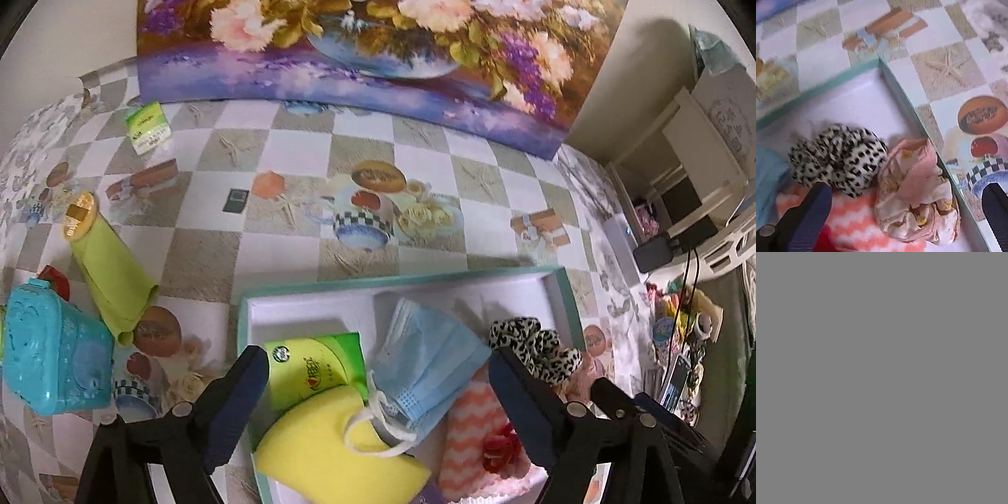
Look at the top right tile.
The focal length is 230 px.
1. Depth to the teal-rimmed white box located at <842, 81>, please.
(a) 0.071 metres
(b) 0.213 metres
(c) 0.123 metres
b
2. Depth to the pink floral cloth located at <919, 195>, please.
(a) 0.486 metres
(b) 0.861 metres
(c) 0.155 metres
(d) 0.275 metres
c
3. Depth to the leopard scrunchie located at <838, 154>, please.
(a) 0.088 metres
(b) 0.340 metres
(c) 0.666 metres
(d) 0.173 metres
d
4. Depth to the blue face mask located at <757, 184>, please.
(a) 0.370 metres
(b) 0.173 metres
b
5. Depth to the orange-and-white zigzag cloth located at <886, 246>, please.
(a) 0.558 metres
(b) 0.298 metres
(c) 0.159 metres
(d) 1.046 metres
c
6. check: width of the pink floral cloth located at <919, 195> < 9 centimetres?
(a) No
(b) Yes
b
